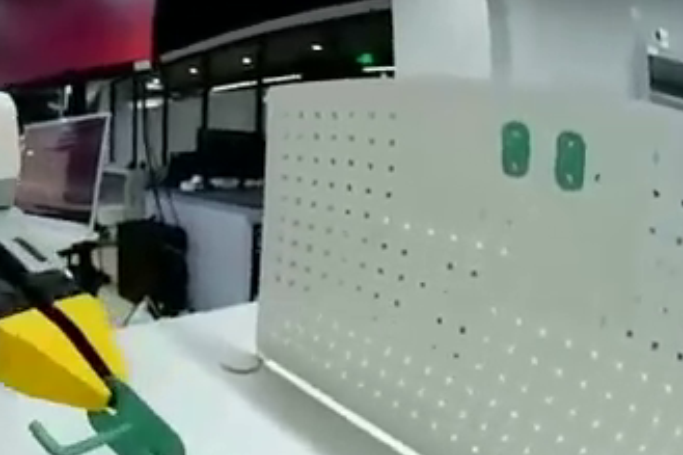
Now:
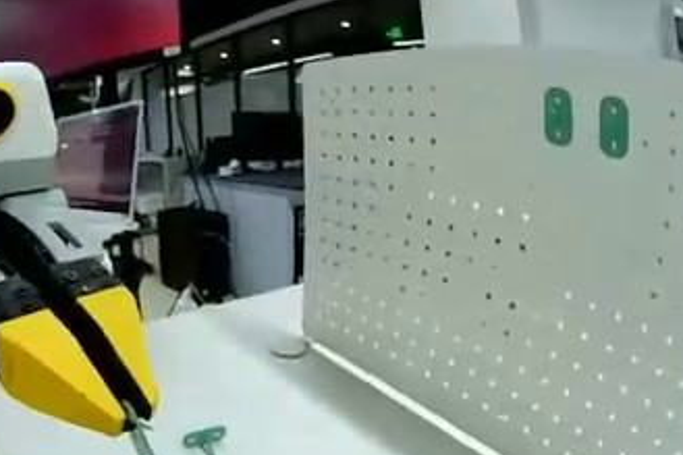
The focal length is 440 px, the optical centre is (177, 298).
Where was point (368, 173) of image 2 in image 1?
[326, 196]
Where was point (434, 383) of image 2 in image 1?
[384, 402]
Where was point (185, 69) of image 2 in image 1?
[154, 83]
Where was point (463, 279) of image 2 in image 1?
[415, 303]
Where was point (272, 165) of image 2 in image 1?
[235, 182]
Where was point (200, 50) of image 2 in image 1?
[170, 65]
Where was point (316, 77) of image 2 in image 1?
[282, 101]
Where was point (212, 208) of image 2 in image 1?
[172, 223]
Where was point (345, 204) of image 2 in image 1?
[302, 226]
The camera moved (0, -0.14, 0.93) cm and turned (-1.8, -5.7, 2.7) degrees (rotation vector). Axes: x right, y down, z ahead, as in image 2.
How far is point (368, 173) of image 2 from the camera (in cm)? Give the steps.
In image 1: (326, 196)
Lens distortion: too large to triangulate
Depth ~ 42.2 cm
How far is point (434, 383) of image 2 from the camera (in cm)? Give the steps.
In image 1: (384, 402)
Lens distortion: too large to triangulate
Depth ~ 39.2 cm
